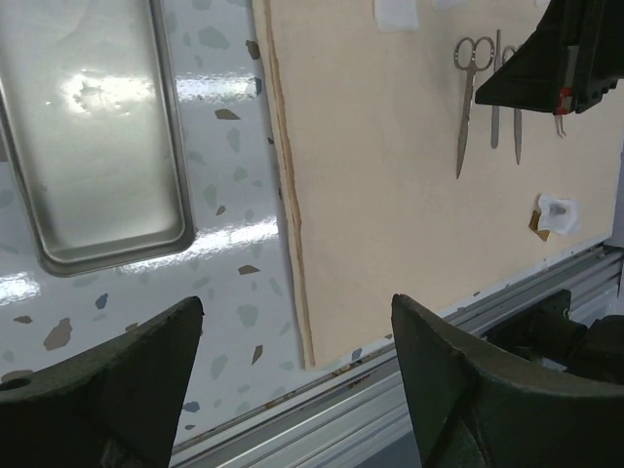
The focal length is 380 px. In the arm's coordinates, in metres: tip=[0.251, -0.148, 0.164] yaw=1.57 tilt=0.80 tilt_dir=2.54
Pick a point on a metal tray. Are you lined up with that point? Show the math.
Metal tray: pixel (97, 145)
Spot straight below the gripper: (197, 232)
Offset right in the image: about -0.059 m
Offset up in the image: about 0.060 m
Image right, in the arm's axes = (cos(yaw), sin(yaw)) = (cos(1.57), sin(1.57)) = (0.001, 1.000)
Image up, in the arm's axes = (-sin(yaw), cos(yaw)) = (-1.000, 0.001)
Move = offset right * image right + offset up * image up = -0.059 * (0.001, 1.000) + 0.060 * (-1.000, 0.001) = (-0.060, -0.059) m
Target = tip + move = (0.251, -0.148) + (-0.060, -0.059) = (0.191, -0.207) m
Distance to move = sqrt((-0.060)^2 + (-0.059)^2) = 0.084 m
Lined up (within 0.02 m)? 0.084 >= 0.02, so no
